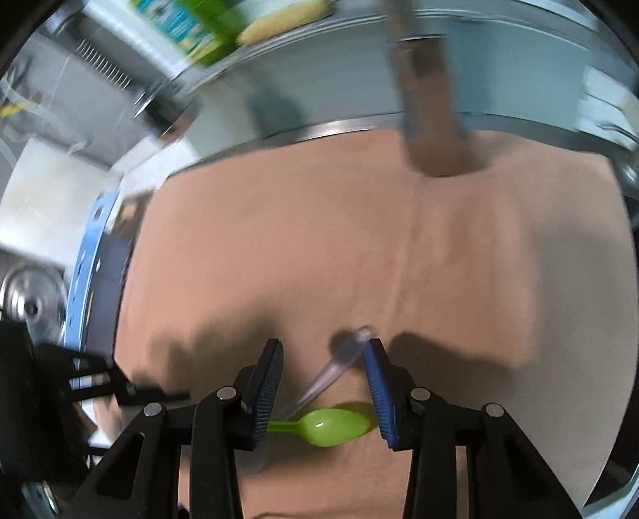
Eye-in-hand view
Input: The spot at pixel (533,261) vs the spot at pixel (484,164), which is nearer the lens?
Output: The spot at pixel (533,261) is nearer the lens.
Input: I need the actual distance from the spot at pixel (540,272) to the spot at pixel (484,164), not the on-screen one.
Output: About 7.8 centimeters, straight-line.
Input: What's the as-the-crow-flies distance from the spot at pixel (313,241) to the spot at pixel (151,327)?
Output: Somewhere around 21.6 centimeters.
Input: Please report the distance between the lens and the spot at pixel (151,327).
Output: 23.7 centimeters from the camera.
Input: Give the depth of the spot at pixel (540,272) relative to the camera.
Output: Approximately 10.4 centimeters.
